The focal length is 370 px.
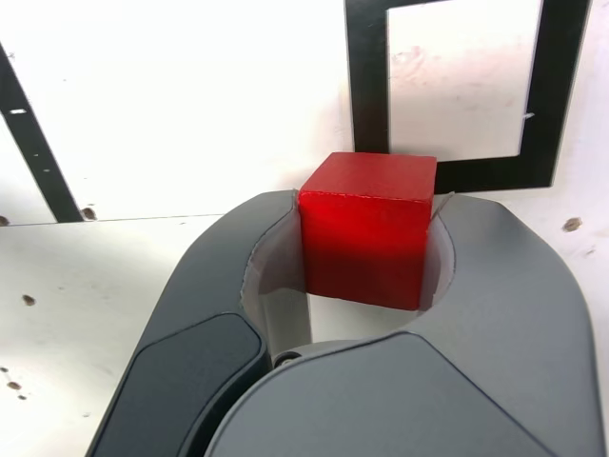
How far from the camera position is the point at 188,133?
0.196 m

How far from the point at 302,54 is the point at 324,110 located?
0.090 ft

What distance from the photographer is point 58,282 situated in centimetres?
26.0

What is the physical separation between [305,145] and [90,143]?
12.0cm

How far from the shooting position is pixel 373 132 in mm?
184

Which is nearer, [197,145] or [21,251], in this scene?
[197,145]

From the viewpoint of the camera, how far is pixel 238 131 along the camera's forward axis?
0.192 meters

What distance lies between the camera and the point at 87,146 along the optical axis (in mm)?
206

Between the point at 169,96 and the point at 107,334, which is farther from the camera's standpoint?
the point at 107,334

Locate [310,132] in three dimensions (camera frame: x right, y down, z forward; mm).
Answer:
(5, -49, 188)

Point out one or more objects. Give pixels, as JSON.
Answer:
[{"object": "red cube", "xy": [366, 228]}]

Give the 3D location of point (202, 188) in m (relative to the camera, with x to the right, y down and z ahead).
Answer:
(-0.056, -0.023, 0.211)

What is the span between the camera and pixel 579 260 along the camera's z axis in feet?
0.671

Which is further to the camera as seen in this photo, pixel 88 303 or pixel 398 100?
pixel 88 303

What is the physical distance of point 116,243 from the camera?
0.237 meters

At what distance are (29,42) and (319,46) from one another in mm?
144

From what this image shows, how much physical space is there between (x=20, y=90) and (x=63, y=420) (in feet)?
1.013

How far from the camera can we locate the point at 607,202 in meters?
0.187
